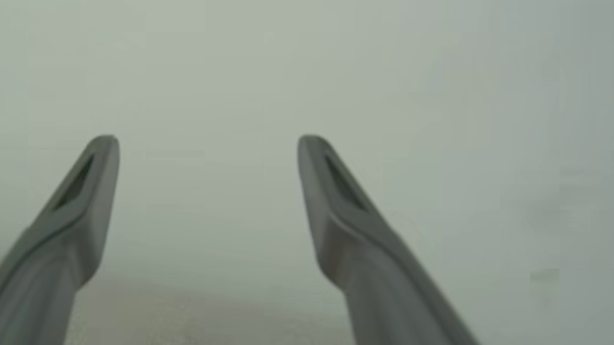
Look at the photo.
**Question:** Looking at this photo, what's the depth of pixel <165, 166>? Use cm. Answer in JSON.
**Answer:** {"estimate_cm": 63.6}

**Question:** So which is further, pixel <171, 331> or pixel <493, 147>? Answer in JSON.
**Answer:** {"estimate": "pixel <493, 147>"}

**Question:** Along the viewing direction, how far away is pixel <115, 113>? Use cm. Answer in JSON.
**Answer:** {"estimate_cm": 61.2}

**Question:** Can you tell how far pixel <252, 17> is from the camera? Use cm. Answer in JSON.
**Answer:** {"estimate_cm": 58.1}

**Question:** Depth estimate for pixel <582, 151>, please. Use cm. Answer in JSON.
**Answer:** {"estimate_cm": 64.2}

